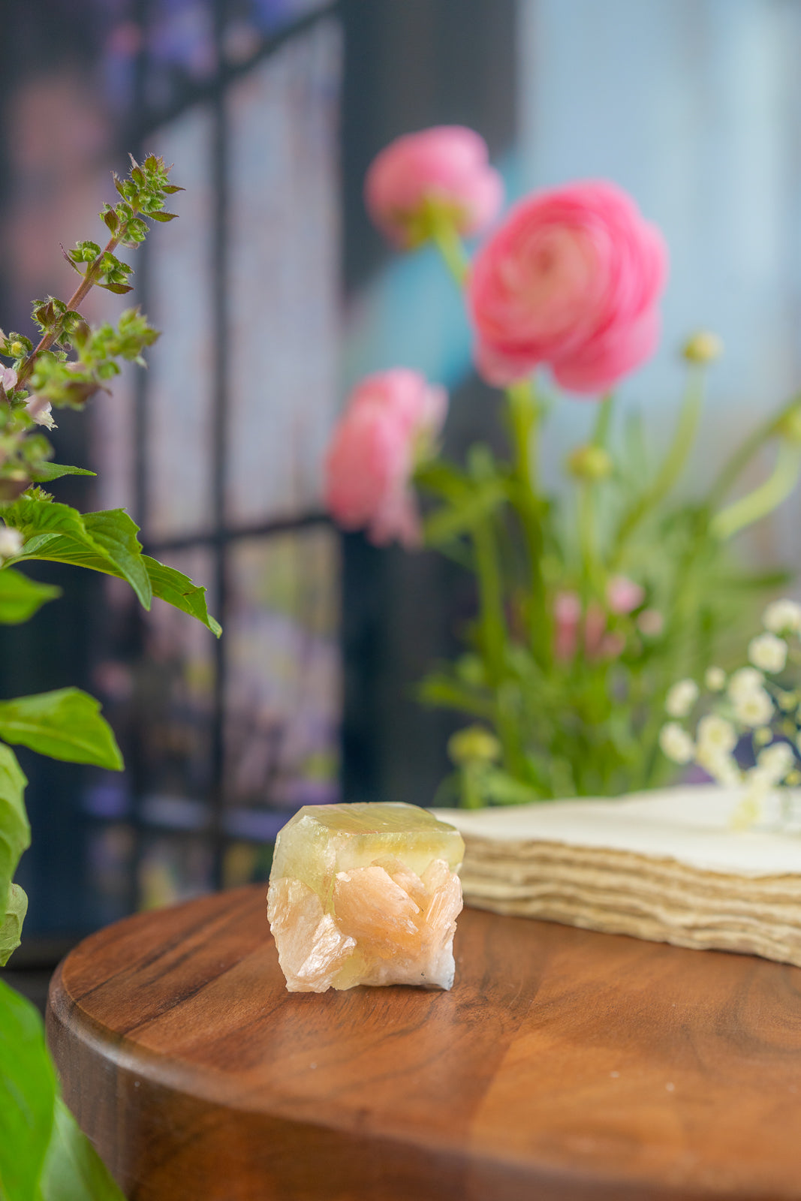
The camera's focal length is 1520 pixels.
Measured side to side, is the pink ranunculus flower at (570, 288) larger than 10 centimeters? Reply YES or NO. NO
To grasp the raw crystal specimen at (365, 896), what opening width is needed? 3.7 centimeters
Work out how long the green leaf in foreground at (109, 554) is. 4.3 centimeters
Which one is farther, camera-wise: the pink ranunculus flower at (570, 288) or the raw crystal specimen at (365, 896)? the pink ranunculus flower
